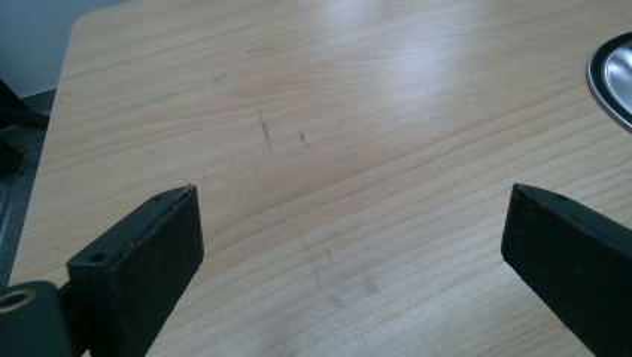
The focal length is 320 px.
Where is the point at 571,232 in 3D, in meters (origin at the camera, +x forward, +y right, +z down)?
(0.069, 0.055, 0.012)

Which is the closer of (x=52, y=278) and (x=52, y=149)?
(x=52, y=278)

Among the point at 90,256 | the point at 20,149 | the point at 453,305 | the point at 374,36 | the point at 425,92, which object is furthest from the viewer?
the point at 20,149

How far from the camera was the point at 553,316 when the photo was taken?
130mm

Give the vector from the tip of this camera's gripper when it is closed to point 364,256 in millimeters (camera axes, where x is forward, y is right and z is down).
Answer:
(42, 14, 30)

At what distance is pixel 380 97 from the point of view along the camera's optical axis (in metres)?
0.223

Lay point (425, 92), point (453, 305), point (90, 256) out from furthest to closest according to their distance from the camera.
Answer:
point (425, 92), point (453, 305), point (90, 256)

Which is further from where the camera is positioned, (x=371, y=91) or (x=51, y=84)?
(x=51, y=84)

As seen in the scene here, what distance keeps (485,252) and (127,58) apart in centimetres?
32.0

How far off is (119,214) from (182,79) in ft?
0.417

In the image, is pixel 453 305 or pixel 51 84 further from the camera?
pixel 51 84

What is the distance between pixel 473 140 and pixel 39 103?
61.99 inches

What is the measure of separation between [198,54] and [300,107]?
123mm

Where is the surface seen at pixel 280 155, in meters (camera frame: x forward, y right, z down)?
(0.201, -0.022, -0.014)

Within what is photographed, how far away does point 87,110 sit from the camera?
9.83 inches

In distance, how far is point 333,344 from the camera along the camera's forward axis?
5.27 inches

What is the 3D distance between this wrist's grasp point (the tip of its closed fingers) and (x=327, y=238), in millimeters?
55

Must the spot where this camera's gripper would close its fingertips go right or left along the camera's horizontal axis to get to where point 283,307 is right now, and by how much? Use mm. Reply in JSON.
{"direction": "left", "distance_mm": 24}

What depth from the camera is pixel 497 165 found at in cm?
17.8

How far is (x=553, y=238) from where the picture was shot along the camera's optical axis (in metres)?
0.074

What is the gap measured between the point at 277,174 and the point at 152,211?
0.116 m

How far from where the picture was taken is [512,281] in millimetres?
140

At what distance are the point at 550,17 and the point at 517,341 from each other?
0.262 meters

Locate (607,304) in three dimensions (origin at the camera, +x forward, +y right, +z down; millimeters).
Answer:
(63, 57, 25)

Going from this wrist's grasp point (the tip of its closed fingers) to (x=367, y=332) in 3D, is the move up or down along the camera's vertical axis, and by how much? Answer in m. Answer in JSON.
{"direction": "down", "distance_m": 0.057}

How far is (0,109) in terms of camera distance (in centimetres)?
94.8

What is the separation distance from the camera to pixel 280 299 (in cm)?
14.7
